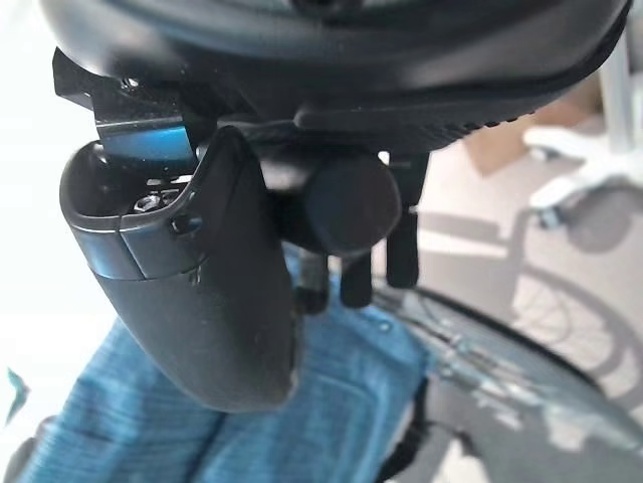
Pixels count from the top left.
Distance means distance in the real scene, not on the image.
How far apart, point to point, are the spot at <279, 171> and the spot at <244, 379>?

5.4 cm

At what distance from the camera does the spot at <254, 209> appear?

6.7 cm

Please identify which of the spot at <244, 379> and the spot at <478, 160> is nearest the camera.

The spot at <244, 379>

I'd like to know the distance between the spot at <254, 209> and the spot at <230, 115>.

1.9 cm

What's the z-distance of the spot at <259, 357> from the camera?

7.7 cm

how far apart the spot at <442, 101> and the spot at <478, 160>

91.9 cm

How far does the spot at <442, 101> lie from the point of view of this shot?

5.4 cm

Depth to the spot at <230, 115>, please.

6.0 cm

